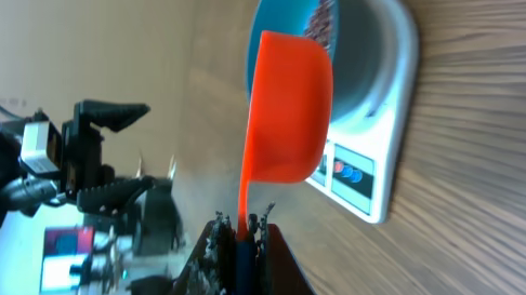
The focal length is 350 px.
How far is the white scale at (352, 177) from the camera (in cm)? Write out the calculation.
Real span ≈ 20.2 cm
Edges: (343, 206), (403, 6)
Apparent span = √((403 − 343)² + (206 − 6)²) = 209 px
Depth = focal length × real span ÷ apparent span = 350 × 20.2 ÷ 209 = 33.8 cm
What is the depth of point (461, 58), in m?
0.28
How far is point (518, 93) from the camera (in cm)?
23.4
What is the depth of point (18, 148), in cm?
40.9
